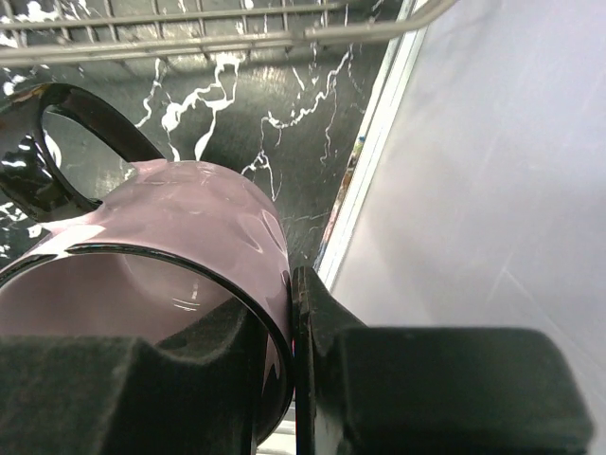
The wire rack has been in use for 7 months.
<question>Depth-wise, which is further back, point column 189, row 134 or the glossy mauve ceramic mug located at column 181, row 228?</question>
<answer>point column 189, row 134</answer>
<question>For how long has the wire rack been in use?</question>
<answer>7 months</answer>
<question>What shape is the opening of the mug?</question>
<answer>The opening of the mug is round.</answer>
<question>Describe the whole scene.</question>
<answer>A glossy mauve mug with a black handle and dark rim lies on its side on a black surface with white marble-like veins, with black gripper jaws at its rim. A metal wire rack is at the top, and a plain pale surface fills the right side.</answer>
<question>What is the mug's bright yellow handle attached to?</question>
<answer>The handle is black, not yellow; it's attached to the mug's side.</answer>
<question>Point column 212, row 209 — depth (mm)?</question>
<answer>116 mm</answer>
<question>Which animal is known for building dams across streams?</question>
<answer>The beaver</answer>
